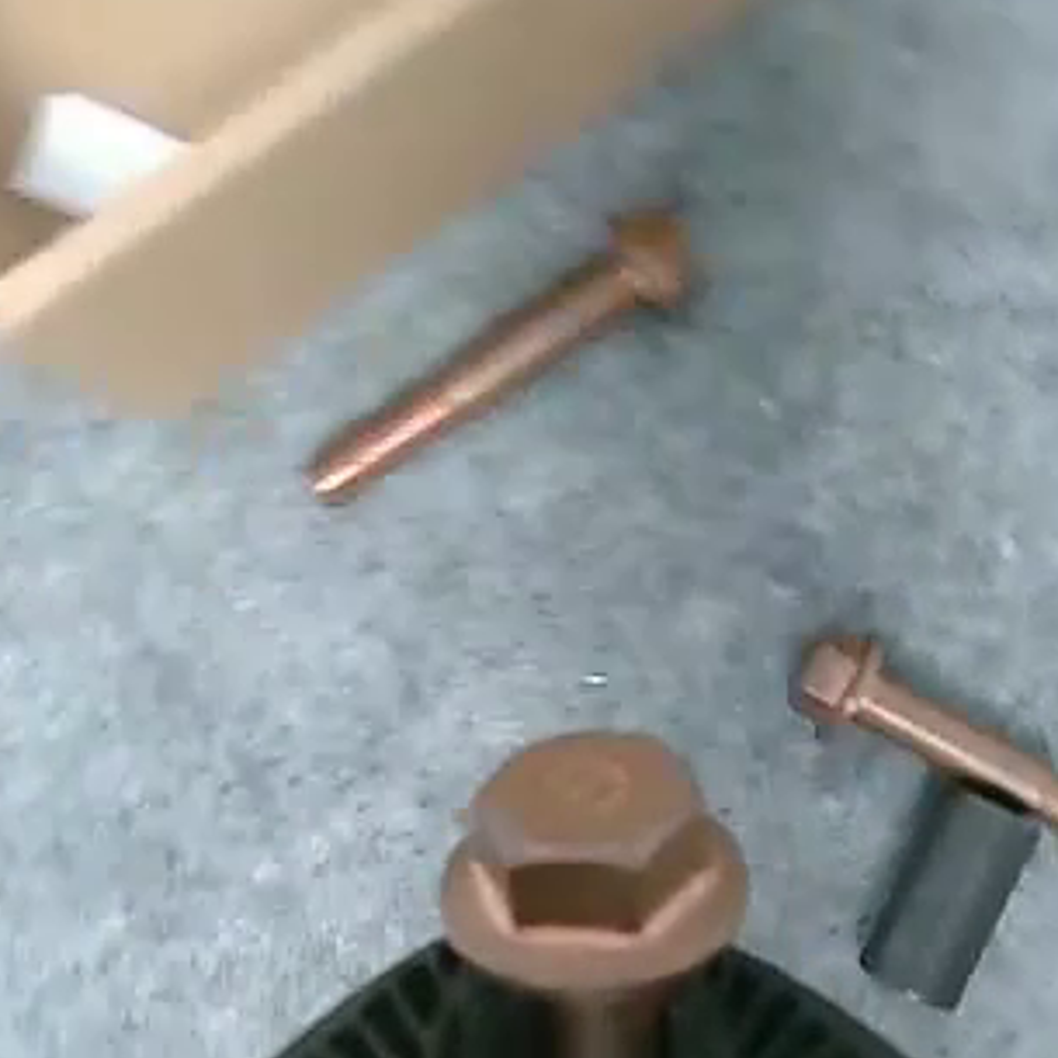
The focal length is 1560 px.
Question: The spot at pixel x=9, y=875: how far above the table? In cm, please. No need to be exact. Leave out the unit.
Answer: 0

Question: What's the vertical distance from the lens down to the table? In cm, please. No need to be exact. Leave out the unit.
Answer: 27

